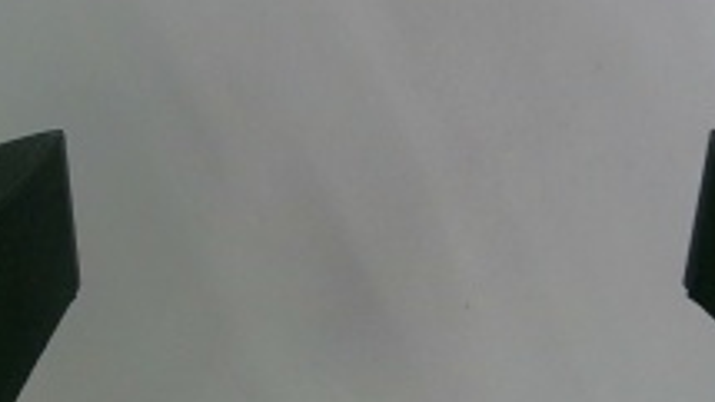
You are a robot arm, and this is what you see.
### If I'm looking through this camera, how far away is the spot at x=530, y=327?
267mm

### Give the 3D distance separating the spot at x=493, y=277 and the spot at x=224, y=1.
133mm

### Along the viewing direction, how far away is the spot at x=493, y=277?
261mm

